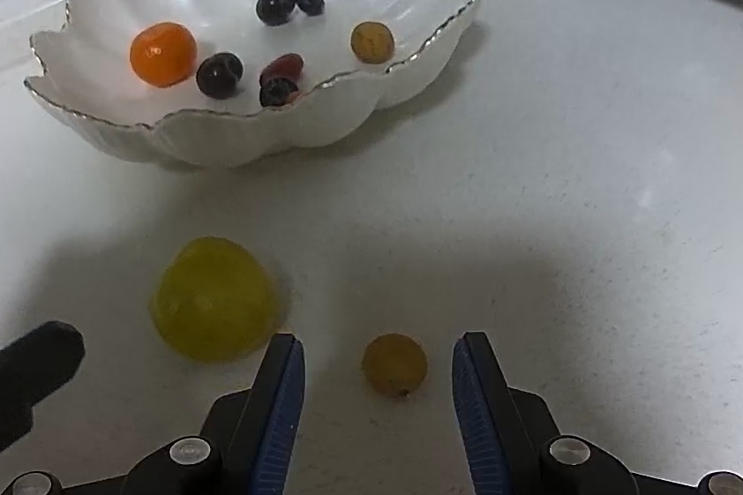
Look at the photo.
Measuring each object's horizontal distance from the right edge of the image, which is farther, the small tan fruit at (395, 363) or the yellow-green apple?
the yellow-green apple
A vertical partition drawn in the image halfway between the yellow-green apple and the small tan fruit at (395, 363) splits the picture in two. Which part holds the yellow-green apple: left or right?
left
